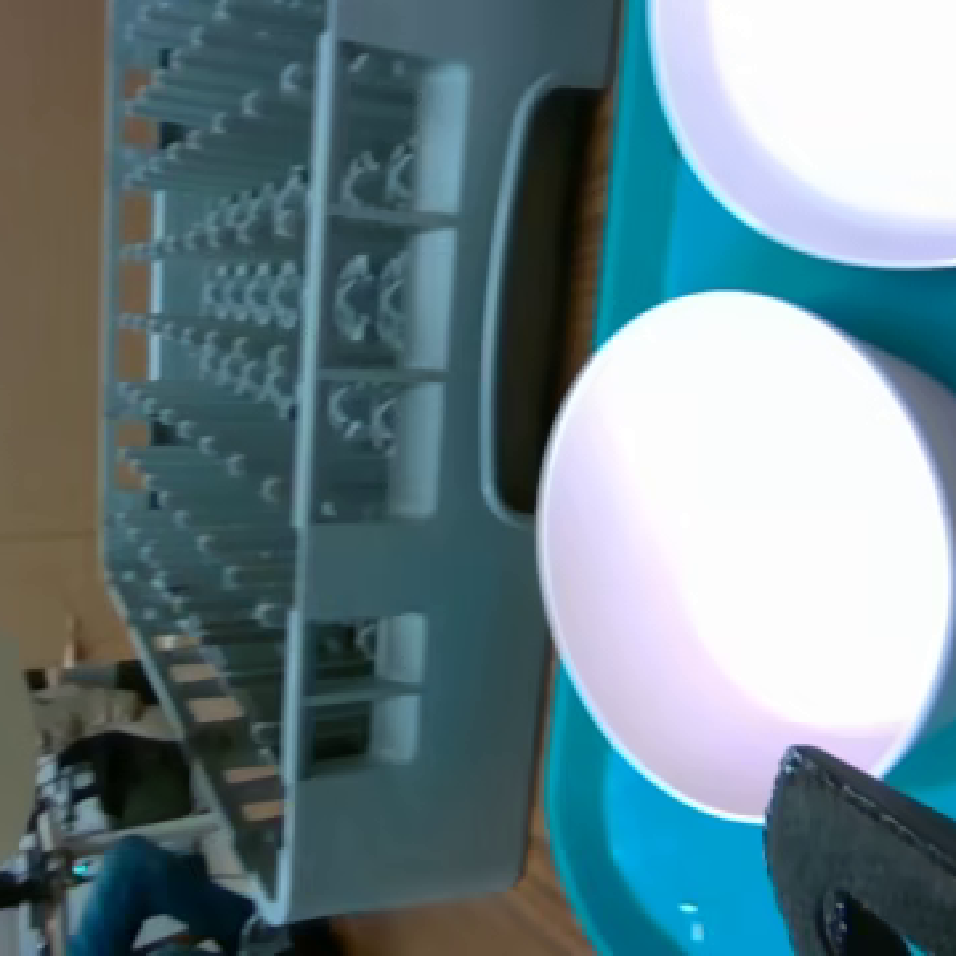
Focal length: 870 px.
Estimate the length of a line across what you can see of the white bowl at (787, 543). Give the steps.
Actual size ≈ 11.4 cm
Edge pixels: (585, 372), (939, 725)
Size in pixels = √((939 - 585)² + (725 - 372)²) = 500 px
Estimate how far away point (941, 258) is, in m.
0.175
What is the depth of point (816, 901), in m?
0.085
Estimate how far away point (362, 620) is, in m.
0.312
